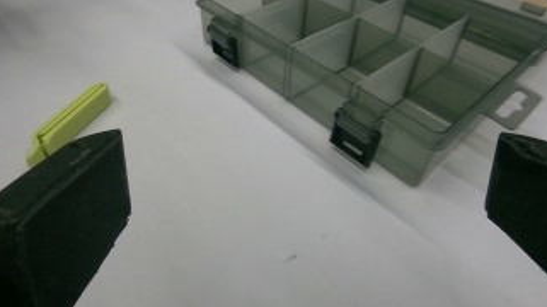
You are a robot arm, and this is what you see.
[INFO] true width of the black latch near column 355, row 139: 1.0 inches
[INFO] measured distance the black latch near column 355, row 139 to the smoky-grey plastic compartment box near column 414, row 81: 2.9 inches
